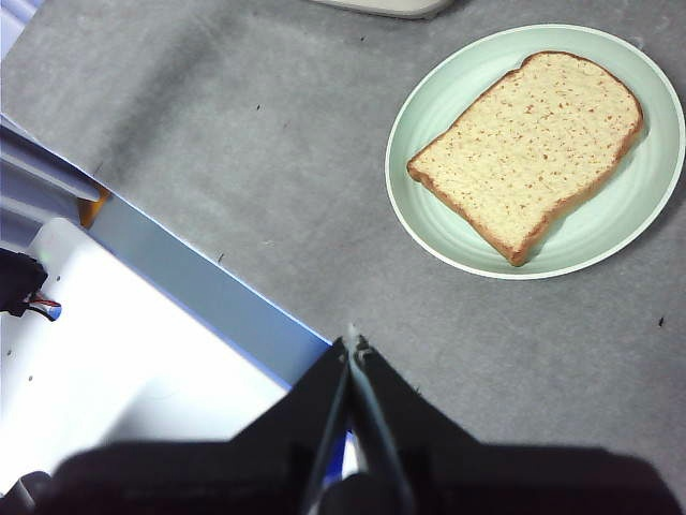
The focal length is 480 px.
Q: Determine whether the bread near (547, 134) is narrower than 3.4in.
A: No
